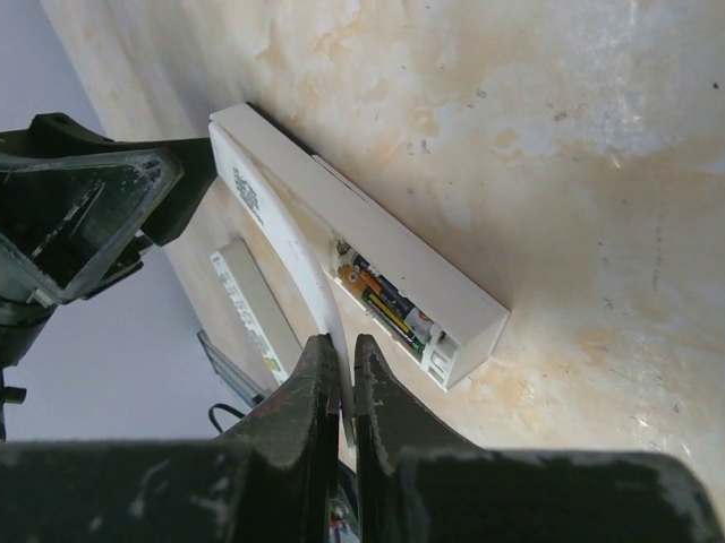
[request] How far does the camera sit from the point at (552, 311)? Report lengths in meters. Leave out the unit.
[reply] 0.138
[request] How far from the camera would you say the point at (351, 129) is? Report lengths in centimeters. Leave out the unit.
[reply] 17.3
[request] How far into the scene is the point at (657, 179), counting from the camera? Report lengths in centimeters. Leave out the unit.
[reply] 9.7
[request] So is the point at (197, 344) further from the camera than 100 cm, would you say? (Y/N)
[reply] N.
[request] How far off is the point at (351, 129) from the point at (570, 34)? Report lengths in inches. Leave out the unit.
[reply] 3.5
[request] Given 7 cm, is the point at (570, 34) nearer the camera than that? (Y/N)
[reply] N.
